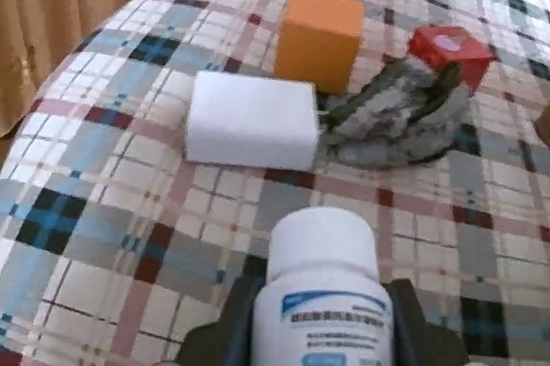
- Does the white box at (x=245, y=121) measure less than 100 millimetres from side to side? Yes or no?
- yes
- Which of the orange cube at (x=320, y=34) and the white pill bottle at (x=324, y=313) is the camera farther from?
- My answer is the orange cube.
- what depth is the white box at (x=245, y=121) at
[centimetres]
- The depth is 16.6 centimetres.
